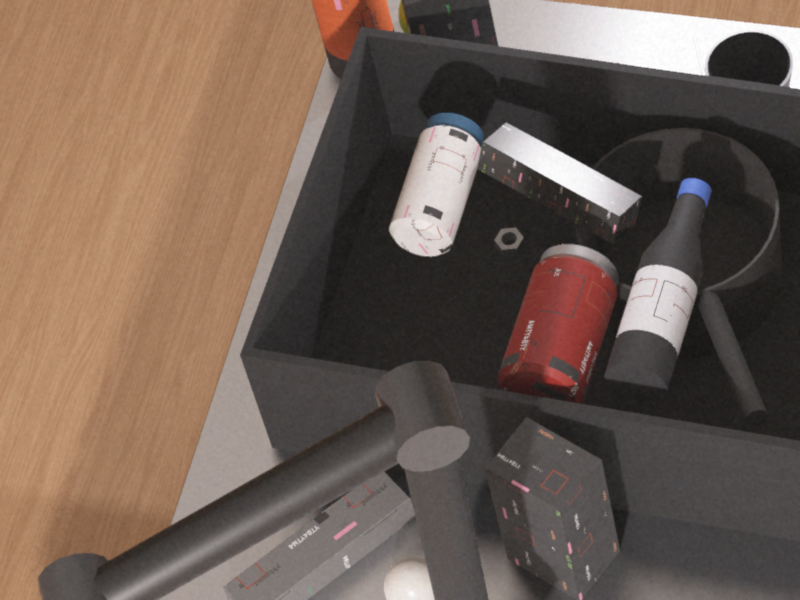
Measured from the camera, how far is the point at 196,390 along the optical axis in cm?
435.8

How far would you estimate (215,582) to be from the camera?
11.124 ft

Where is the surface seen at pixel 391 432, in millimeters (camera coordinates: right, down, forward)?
(-7, 107, 2818)

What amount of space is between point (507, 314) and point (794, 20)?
116.7 cm

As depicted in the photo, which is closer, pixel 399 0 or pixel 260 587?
pixel 260 587

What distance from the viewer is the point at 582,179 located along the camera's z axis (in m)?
3.40

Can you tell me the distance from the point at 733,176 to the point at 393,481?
0.47 m

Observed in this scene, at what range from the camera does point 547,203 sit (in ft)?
11.19

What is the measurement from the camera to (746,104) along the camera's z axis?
11.263 feet

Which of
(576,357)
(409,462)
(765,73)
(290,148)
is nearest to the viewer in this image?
(409,462)

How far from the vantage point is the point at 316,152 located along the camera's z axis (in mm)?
3448

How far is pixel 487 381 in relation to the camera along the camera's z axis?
346.8 cm

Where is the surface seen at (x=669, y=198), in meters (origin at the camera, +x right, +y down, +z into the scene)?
(0.273, -0.103, 3.550)

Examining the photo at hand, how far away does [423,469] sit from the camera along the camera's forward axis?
9.328 feet

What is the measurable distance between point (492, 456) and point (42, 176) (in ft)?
4.55

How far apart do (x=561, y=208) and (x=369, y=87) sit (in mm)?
273

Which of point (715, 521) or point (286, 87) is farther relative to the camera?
point (286, 87)

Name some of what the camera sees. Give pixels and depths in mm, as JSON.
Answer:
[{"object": "nut", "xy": [507, 236], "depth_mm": 3554}]
